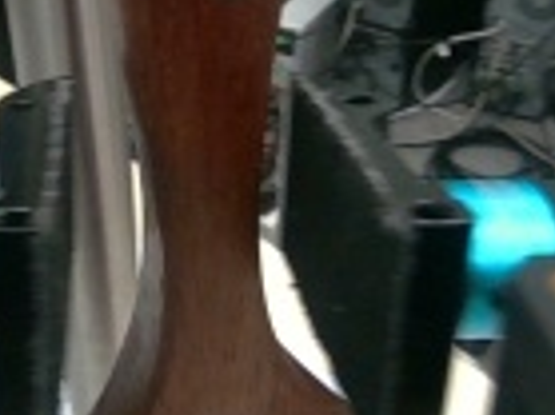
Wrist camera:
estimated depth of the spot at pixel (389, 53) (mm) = 1809
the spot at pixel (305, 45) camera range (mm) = 1865
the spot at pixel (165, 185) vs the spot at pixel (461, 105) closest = spot at pixel (165, 185)
